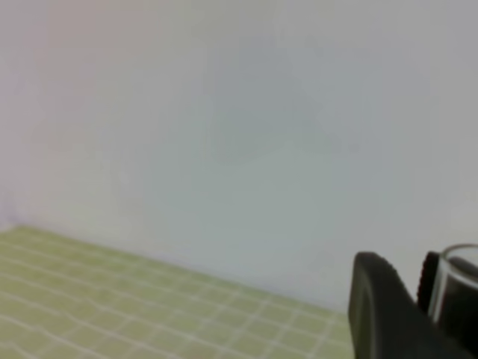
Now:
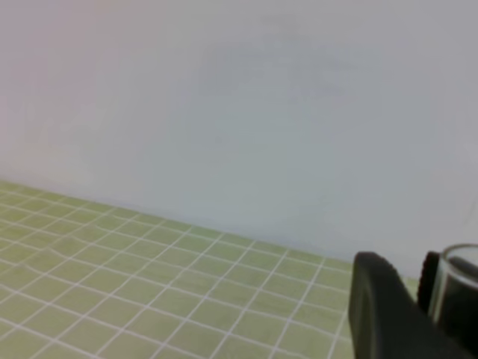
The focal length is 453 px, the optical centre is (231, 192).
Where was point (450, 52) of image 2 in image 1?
[443, 137]
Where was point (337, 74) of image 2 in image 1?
[344, 151]
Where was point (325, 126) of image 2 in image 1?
[334, 195]
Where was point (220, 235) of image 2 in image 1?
[240, 288]
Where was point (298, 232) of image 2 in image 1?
[311, 288]
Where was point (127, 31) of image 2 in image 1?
[161, 107]
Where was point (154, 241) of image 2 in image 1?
[180, 293]
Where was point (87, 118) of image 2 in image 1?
[124, 178]
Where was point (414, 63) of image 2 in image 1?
[412, 144]
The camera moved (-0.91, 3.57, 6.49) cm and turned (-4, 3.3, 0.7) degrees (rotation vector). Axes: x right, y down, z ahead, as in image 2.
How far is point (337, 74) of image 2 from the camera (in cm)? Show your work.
Same point in image 1: (344, 151)
Lens distortion: small
Without the rotation = (344, 151) rotated by (4, -3.3, -0.7) degrees = (317, 118)
Parallax in y = 118 - 74 = 44 px
Pixels from centre = 118 - 192 = -74 px
Depth = (focal length * move down - pixels from centre * move ahead) / parallax = (453 * 3.57 - (-74) * 6.49) / 44 = (1617.21 - (-480.26)) / 44 = 2097.47 / 44 = 47.7 cm
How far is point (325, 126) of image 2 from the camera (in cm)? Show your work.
Same point in image 1: (334, 195)
Lens distortion: small
Without the rotation = (334, 195) rotated by (4, -3.3, -0.7) degrees = (307, 162)
Parallax in y = 162 - 126 = 36 px
Pixels from centre = 162 - 192 = -30 px
Depth = (focal length * move down - pixels from centre * move ahead) / parallax = (453 * 3.57 - (-30) * 6.49) / 36 = (1617.21 - (-194.7)) / 36 = 1811.91 / 36 = 50.3 cm
